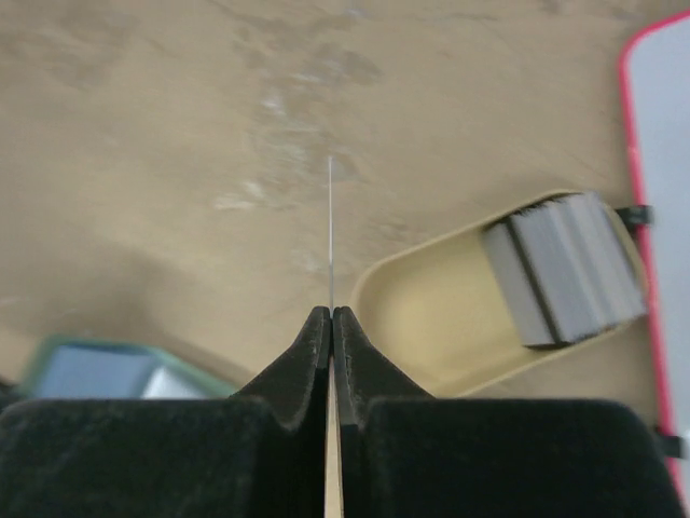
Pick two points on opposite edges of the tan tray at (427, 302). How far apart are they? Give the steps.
True size: about 11.1 cm
Edges: (456, 231), (514, 374)
Size in the image = sqrt((514 - 456)^2 + (374 - 231)^2) = 154 px
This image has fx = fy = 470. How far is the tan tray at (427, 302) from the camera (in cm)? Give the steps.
Distance from the camera = focal length * true size / size in the image = 470 * 11.1 / 154 = 33.9 cm
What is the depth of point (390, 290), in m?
0.352
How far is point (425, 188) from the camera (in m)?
0.362
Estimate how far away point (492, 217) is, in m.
0.330
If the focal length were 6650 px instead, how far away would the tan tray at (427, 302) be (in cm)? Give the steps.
Distance from the camera = focal length * true size / size in the image = 6650 * 11.1 / 154 = 479.3 cm
